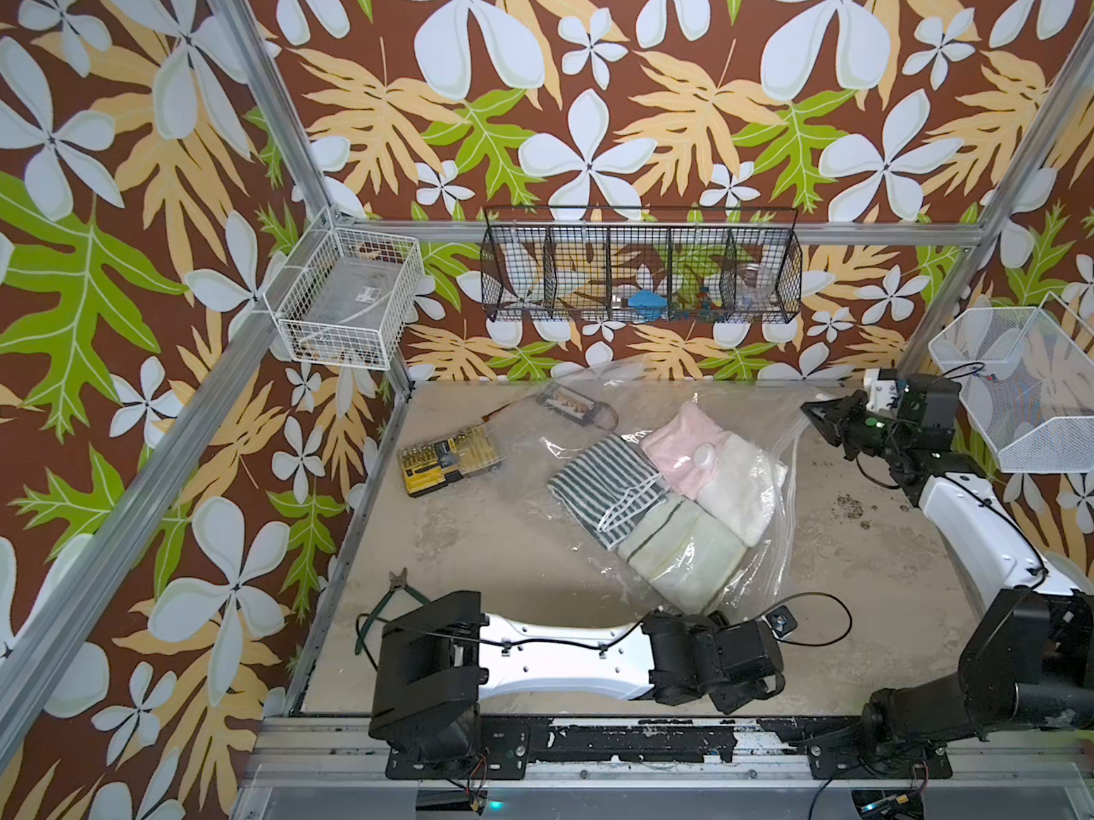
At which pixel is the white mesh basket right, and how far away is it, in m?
(1045, 396), 0.828 m
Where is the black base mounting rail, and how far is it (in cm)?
(590, 749), 76.5 cm
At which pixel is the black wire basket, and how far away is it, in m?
(558, 265), 0.994 m
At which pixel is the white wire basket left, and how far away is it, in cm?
(338, 291), 89.0 cm
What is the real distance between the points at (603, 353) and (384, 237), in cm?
49.8
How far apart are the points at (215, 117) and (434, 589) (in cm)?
76.3
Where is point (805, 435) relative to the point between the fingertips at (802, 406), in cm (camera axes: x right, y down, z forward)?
-0.1, 4.8, -1.9
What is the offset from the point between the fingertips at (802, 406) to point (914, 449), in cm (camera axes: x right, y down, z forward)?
8.5, 6.6, -17.5
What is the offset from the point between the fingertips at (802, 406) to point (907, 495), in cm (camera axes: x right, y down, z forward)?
6.5, 12.3, -19.6
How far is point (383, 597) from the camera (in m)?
0.903
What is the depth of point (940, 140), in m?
0.845
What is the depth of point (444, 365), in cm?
123.0
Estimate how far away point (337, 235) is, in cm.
91.9
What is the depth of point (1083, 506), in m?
0.754
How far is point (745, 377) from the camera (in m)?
1.271
